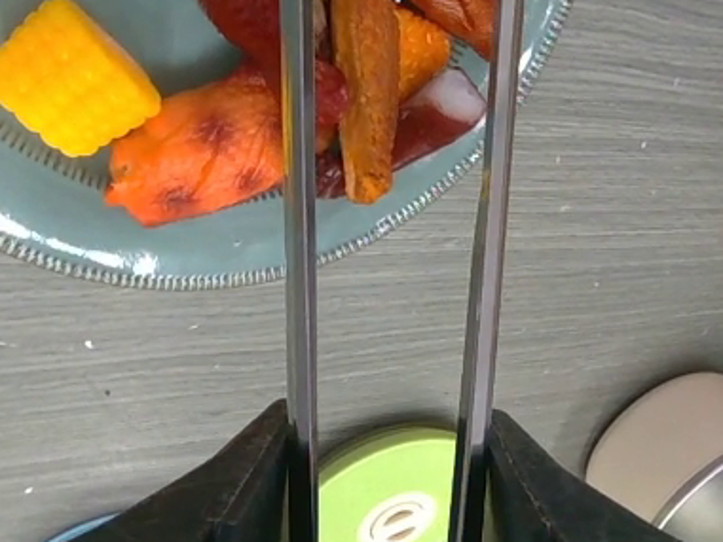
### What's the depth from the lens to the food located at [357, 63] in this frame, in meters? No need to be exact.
about 0.19 meters

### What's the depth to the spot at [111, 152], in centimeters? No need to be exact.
about 21 centimeters

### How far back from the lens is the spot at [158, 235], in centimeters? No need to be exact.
about 23 centimeters

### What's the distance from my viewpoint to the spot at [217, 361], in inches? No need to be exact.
about 11 inches

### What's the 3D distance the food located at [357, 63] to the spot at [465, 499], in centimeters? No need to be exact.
about 12 centimeters

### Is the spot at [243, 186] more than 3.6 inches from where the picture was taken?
yes

